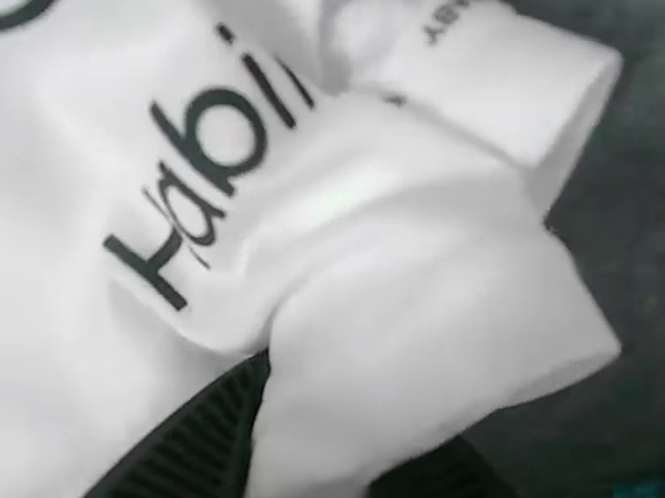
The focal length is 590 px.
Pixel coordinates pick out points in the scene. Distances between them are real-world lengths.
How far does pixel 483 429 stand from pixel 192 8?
0.114 meters

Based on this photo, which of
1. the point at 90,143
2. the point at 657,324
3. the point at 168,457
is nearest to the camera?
the point at 168,457

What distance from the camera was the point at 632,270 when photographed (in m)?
0.129

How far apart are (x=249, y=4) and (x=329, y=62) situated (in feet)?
0.053

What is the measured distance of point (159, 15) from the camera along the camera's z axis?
0.342ft

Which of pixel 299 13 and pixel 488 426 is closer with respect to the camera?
pixel 299 13

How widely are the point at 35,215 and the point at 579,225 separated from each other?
11.1 cm

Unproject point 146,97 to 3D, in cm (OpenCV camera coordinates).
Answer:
(-3.3, -2.7, 11.0)

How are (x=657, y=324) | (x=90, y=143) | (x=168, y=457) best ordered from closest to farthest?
1. (x=168, y=457)
2. (x=90, y=143)
3. (x=657, y=324)

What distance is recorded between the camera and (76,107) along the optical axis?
0.367 ft

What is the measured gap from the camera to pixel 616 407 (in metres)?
0.143

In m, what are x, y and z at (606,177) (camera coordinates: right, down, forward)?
(0.056, -0.015, 0.121)

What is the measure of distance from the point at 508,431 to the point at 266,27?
109mm

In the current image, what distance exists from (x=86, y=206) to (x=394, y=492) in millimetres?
79

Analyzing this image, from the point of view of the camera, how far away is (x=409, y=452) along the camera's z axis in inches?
3.84

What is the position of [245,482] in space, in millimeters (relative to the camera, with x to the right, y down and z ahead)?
(-14, 38, 97)

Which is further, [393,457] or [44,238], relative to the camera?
[44,238]

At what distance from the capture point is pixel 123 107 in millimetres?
111

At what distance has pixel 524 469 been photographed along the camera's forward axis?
15.1cm

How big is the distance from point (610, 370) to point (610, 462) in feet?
0.095

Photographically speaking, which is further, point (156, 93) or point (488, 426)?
point (488, 426)

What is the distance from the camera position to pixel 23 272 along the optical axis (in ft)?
0.408

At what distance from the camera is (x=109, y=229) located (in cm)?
12.0
